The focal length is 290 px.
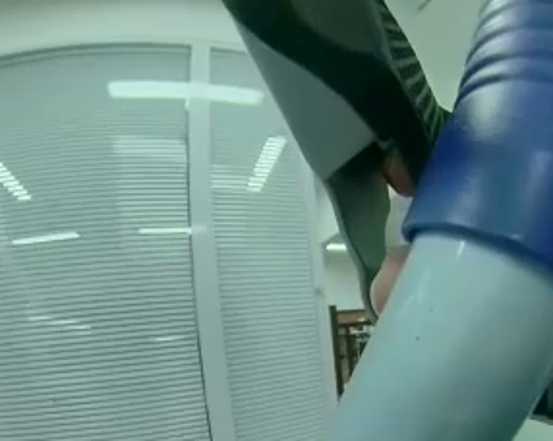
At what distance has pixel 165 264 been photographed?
42.58 inches

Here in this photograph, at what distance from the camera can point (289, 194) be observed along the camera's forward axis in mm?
1368

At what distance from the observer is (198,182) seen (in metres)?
1.244

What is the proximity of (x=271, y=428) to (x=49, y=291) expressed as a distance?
1021 millimetres

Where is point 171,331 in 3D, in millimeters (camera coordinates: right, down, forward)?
(-398, 391, 989)

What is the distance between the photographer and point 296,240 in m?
1.293

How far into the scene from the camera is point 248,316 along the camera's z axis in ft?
3.605

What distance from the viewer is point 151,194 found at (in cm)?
117.3

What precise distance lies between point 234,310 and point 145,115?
0.952 m

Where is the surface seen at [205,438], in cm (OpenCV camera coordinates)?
(-28.0, 78.9, 86.0)

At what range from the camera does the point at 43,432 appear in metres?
0.696

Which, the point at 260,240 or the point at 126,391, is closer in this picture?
the point at 126,391

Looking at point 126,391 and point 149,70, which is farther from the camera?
point 149,70

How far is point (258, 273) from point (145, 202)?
0.535 metres

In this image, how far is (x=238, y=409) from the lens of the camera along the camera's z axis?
3.093 ft

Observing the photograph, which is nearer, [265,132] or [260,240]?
[260,240]

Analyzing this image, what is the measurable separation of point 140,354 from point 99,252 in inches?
16.47
